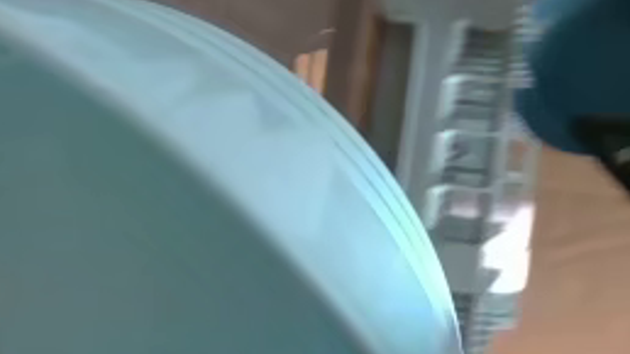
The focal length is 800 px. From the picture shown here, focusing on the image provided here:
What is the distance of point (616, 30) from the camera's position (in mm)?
856

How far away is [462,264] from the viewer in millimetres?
553

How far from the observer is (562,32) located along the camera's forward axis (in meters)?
0.882

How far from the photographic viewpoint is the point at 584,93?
0.883m

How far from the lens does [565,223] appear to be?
111.4 cm

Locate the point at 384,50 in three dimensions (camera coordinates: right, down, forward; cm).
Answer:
(5.2, -9.4, 57.9)

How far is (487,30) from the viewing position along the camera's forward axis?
1.799ft

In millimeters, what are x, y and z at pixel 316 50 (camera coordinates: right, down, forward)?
(2, -72, 450)

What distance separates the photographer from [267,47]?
387 mm

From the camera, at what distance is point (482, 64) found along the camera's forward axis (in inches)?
21.71

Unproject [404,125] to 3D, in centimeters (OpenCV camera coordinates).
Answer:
(6.5, -3.7, 56.3)

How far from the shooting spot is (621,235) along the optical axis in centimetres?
109.5
